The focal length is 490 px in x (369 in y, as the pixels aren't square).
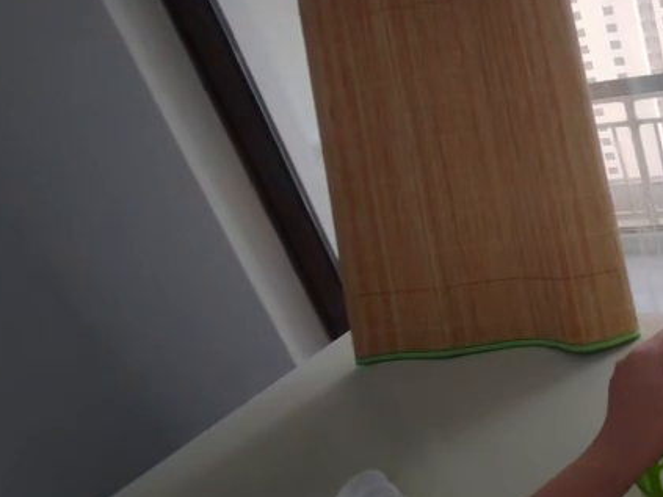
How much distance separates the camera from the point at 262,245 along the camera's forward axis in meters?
1.312

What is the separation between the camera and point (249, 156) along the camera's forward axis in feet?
4.094

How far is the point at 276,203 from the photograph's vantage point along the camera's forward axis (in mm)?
1285

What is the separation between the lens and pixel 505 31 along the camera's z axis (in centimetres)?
63.4

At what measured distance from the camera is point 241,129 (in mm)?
1224

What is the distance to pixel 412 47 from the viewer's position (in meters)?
0.742

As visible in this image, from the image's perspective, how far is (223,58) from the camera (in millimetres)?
1152
